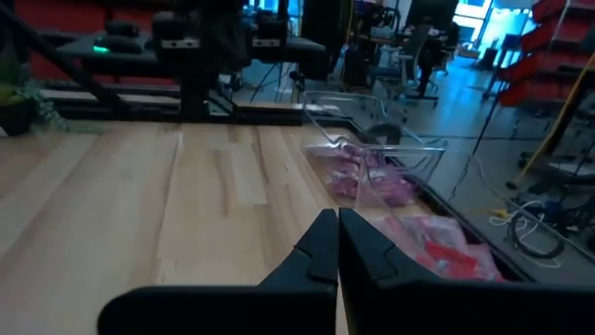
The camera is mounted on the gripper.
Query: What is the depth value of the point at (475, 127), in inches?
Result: Approximately 149.0 in.
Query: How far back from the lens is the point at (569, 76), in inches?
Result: Approximately 137.6 in.
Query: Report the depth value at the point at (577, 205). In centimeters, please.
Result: Approximately 224.5 cm.
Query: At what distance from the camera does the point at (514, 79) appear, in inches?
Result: Approximately 148.2 in.
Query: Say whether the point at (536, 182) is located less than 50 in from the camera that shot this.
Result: No.
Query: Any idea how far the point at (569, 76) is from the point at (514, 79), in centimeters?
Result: Approximately 52.2 cm.
